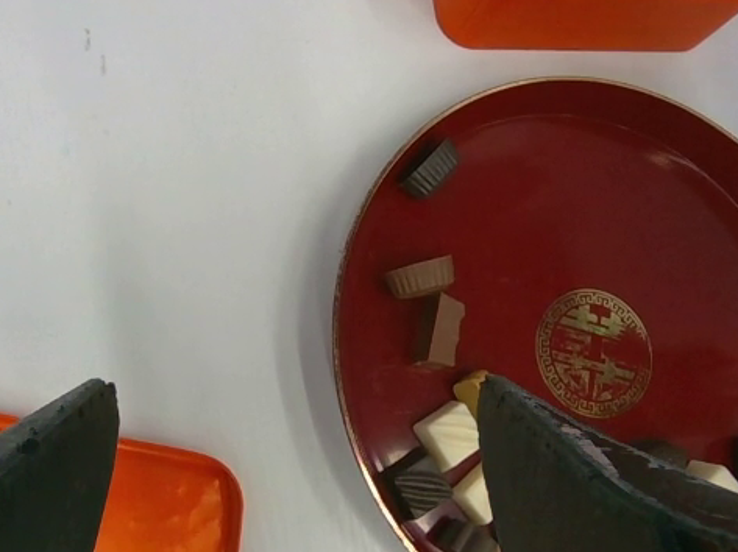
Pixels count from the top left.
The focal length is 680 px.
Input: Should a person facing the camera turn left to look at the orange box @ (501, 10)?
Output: yes
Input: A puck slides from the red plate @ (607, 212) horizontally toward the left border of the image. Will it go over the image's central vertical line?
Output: yes
